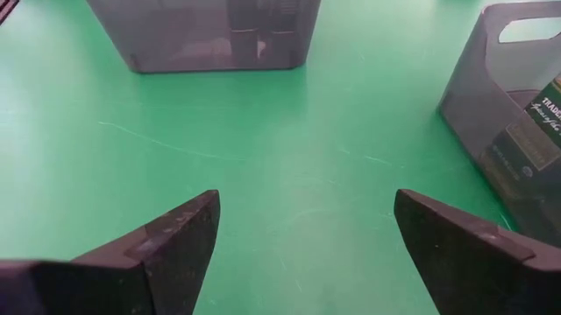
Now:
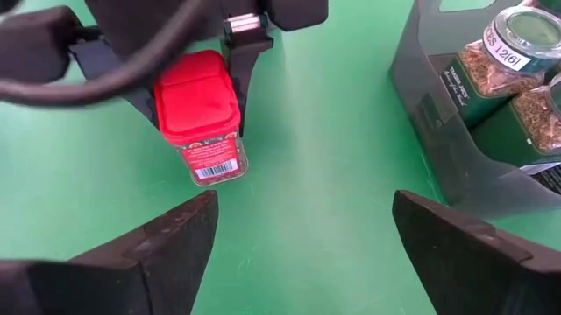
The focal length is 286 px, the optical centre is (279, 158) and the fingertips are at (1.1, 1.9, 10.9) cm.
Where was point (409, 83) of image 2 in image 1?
[473, 124]
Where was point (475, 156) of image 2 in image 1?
out of view
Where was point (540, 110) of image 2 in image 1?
out of view
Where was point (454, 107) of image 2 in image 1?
[555, 148]
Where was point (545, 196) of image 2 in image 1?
out of view
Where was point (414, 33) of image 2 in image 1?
[479, 58]
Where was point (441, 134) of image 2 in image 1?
[531, 186]
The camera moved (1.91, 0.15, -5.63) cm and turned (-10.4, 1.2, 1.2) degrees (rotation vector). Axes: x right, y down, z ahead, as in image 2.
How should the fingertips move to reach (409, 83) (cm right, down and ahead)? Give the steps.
In image 1: (473, 124)
Lens distortion: small
With the camera's turn undone = (473, 124) rotated by (10.4, -1.2, -1.2) degrees = (471, 66)
Shift in x = 471 − 409 = 62 px
Pixels from centre = 471 − 279 = 192 px
Depth = (focal length × move right − pixels from centre × move ahead) / shift = (286 × 1.91 − 192 × (-5.63)) / 62 = (546.26 − (-1080.96)) / 62 = 1627.22 / 62 = 26.2 cm
Right of the camera = (x − centre x) × depth / focal length = (409 − 279) × 26.2 / 286 = 11.9 cm
Down from the camera = (y − centre y) × depth / focal length = (83 − 158) × 26.2 / 286 = -6.9 cm
From the fingertips = (right, down, depth) − fingertips = (11.9, -6.9, 26.2) − (1.1, 1.9, 10.9) = (10.8, -8.8, 15.3) cm
Between the fingers? no
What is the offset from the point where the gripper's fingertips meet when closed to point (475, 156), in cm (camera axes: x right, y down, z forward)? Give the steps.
In image 1: out of view, so can't triangulate
Depth by eye ≈ 19.9 cm
Right of the camera ≈ 13.9 cm
Down from the camera ≈ -0.1 cm
From the fingertips = (right, down, depth) − fingertips = (13.9, -0.1, 19.9) − (1.1, 1.9, 10.9) = (12.8, -2.0, 9.0) cm
Between the fingers? no
